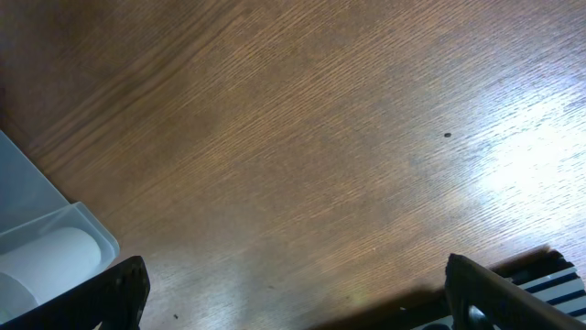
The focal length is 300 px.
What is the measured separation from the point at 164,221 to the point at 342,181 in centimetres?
19.2

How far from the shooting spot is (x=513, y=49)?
0.220 meters

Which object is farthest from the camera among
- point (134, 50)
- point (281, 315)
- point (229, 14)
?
point (281, 315)

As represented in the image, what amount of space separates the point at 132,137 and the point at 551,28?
1.174 feet

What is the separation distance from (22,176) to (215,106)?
0.783 feet

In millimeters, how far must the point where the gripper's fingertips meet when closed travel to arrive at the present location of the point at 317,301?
251

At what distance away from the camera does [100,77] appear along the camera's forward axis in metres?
0.273

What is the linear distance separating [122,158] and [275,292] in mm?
213

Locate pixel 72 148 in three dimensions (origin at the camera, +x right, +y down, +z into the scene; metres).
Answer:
(-0.223, -0.015, 0.302)

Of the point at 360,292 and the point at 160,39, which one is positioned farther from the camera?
the point at 360,292

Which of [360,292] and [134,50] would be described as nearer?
[134,50]

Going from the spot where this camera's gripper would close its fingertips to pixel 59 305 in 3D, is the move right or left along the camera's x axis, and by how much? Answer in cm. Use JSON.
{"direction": "left", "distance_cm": 5.1}

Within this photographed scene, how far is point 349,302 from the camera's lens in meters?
0.313

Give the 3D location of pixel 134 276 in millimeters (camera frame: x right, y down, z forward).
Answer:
(-47, 34, 90)

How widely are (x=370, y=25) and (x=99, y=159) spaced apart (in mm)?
286

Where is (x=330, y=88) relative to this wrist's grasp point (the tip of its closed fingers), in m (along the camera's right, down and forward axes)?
(0.033, -0.098, 0.153)

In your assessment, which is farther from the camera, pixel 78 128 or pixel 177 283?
pixel 177 283

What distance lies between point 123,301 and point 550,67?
0.300 meters

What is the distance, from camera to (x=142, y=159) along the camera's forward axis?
29.4 centimetres

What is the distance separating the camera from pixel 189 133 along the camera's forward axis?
0.278m

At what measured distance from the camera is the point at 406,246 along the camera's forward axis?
0.283 meters

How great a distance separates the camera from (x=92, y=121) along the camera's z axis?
0.289 metres

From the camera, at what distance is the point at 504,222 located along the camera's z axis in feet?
0.860

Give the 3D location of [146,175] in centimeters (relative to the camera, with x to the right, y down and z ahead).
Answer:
(-14.6, 1.2, 29.9)

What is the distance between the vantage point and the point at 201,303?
13.51 inches

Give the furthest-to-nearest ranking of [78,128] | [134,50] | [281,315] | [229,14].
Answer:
[281,315]
[78,128]
[134,50]
[229,14]

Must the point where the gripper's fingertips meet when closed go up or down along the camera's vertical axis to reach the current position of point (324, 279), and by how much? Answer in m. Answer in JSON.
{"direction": "down", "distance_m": 0.084}
